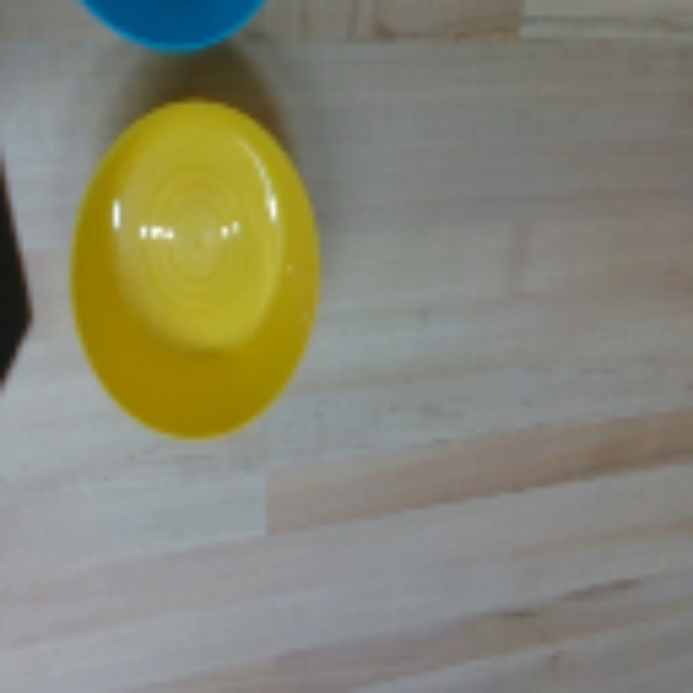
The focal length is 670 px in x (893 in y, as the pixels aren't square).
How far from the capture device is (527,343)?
0.430m

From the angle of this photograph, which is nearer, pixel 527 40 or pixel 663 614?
pixel 527 40

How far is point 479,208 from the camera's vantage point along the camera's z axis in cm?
39.2

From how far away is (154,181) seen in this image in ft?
1.108

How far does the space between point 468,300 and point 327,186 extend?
106 mm

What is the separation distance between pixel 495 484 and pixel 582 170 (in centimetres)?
16.5

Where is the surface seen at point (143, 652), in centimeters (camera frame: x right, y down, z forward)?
(-12.9, 14.6, 42.7)

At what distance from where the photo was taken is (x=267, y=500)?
0.416m

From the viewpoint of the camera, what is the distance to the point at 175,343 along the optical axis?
1.177 feet

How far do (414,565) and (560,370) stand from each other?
0.140m

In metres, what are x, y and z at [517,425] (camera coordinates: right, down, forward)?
(0.113, 0.040, 0.448)

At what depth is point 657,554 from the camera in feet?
1.711

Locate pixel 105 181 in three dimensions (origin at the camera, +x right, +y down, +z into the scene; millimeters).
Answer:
(-114, -58, 318)

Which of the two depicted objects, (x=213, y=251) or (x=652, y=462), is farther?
(x=652, y=462)

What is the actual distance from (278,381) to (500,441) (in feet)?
0.578

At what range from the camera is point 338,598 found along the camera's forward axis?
454 millimetres

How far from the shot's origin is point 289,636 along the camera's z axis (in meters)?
0.453

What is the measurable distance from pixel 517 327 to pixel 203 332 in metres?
0.196

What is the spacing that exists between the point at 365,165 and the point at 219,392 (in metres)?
0.121

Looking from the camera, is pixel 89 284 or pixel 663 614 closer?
pixel 89 284

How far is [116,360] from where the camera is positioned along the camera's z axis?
327 mm
